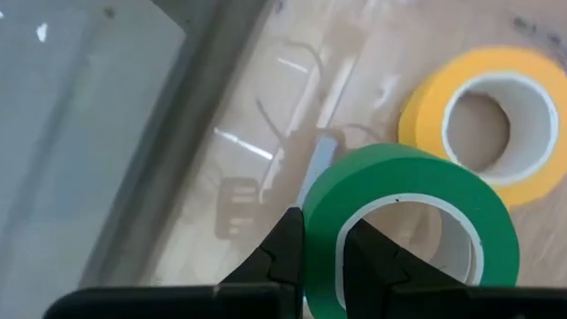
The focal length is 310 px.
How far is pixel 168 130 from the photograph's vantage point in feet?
0.489

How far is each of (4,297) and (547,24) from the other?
294 mm

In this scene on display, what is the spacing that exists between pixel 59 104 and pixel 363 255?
0.536 feet

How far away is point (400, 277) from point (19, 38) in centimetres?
20.2

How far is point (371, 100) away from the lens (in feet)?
0.469

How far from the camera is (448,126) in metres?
0.140

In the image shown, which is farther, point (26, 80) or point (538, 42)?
point (26, 80)

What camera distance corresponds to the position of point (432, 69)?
5.52 inches

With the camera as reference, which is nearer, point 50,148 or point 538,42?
point 538,42

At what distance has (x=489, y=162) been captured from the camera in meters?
0.138

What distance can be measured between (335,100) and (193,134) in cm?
6.9

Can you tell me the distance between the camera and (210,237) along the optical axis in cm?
15.0

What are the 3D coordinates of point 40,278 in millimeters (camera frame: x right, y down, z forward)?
(-125, 61, 159)

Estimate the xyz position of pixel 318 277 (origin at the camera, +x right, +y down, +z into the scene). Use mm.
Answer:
(10, 33, 86)

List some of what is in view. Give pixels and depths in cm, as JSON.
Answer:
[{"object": "green tape roll", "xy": [411, 230], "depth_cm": 14.1}, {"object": "yellow roll", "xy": [487, 125], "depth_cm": 13.8}]

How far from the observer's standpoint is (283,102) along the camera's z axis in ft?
0.481

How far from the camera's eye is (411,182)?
0.268 feet
